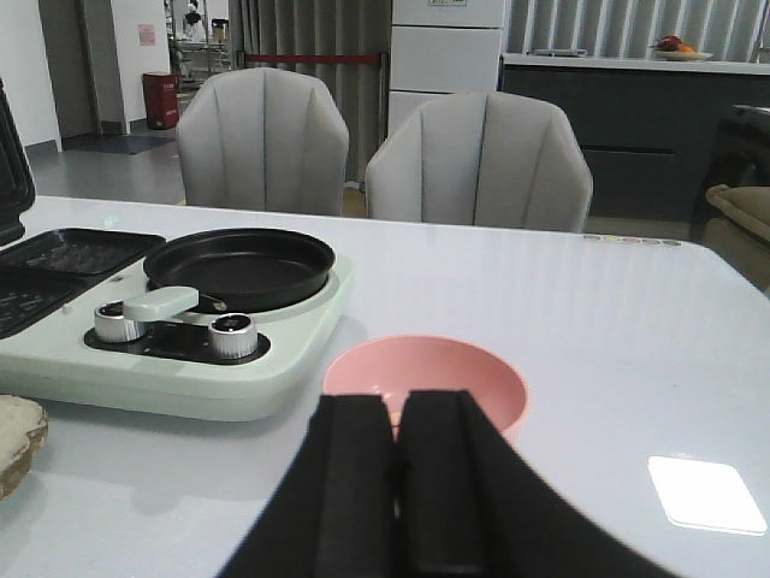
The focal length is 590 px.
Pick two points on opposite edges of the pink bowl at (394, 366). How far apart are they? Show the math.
Actual size: about 13.1 cm
Edges: (326, 373), (527, 392)
Apparent size = sqrt((527 - 326)^2 + (392 - 373)^2) = 202 px
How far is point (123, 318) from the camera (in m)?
0.41
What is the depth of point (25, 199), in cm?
62.3
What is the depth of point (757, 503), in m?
0.38
